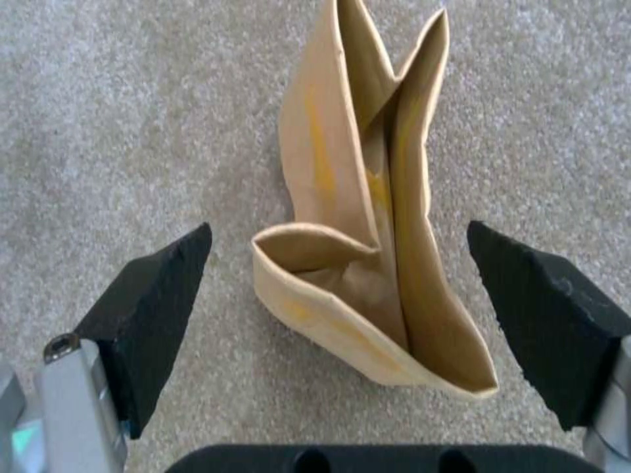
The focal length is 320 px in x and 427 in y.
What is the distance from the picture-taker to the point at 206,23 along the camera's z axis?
0.26m

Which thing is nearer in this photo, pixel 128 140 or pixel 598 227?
pixel 598 227

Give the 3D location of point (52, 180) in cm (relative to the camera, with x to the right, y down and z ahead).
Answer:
(-21.1, -3.4, 25.4)

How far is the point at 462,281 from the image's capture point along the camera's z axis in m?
0.19

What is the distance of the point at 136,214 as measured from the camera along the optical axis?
23.6 cm

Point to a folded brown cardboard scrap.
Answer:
(368, 223)

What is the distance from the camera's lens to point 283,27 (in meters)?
0.25

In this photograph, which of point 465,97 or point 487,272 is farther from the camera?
point 465,97

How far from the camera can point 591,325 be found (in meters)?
0.07

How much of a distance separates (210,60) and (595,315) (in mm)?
262

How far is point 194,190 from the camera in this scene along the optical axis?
0.763ft

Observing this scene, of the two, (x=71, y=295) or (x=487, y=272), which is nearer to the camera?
(x=487, y=272)

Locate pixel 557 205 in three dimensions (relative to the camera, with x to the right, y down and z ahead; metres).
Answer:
(0.145, -0.014, 0.193)

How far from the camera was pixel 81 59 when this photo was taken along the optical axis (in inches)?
10.82

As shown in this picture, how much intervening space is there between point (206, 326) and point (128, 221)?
0.292 feet

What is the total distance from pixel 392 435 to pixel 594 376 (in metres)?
0.12

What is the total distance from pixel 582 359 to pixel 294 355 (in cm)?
14.8

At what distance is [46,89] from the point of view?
0.898 ft
